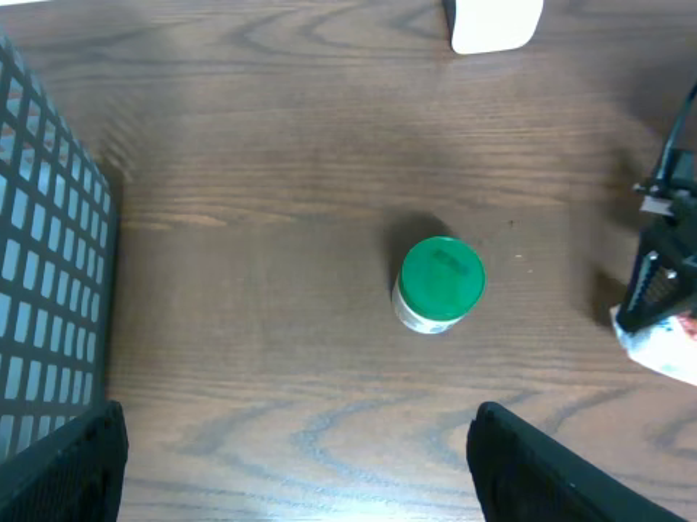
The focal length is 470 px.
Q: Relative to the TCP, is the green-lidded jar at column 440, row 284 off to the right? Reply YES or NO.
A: YES
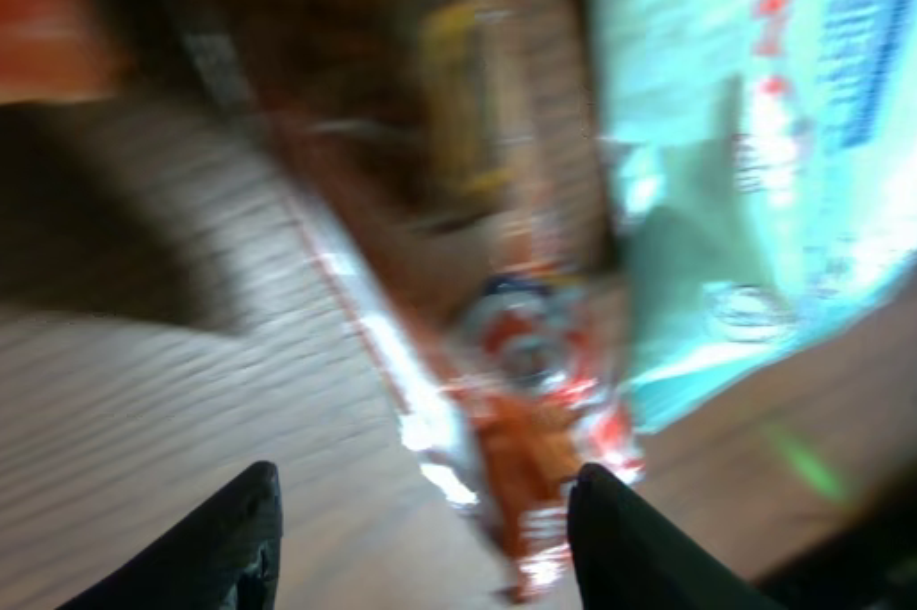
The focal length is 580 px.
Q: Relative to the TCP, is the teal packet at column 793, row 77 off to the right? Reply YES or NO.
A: YES
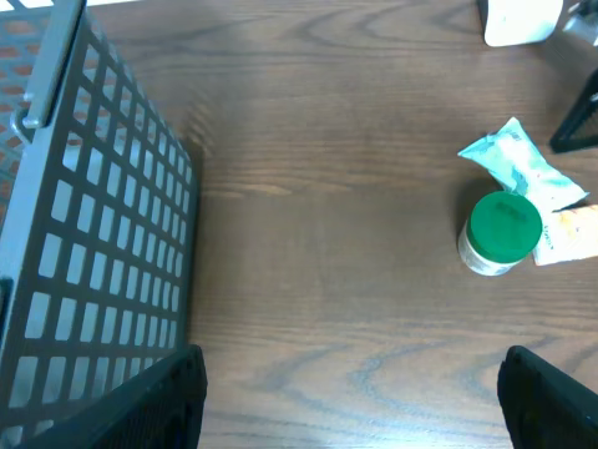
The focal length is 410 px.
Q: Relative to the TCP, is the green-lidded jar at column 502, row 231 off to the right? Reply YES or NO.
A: YES
